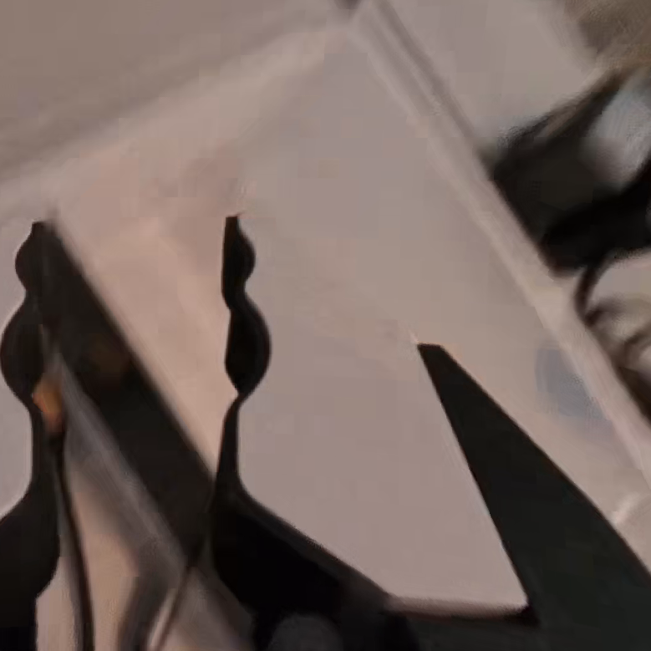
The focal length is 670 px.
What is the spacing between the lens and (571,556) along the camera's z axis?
0.255 feet

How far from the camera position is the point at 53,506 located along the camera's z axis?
77mm

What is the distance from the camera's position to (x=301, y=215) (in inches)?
12.88

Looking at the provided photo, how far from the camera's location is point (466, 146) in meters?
0.448

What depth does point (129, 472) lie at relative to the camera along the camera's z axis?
269 millimetres

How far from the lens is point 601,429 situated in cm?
30.1

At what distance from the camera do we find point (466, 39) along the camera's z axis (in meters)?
0.473

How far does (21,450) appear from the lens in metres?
0.073

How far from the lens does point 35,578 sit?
0.075 metres
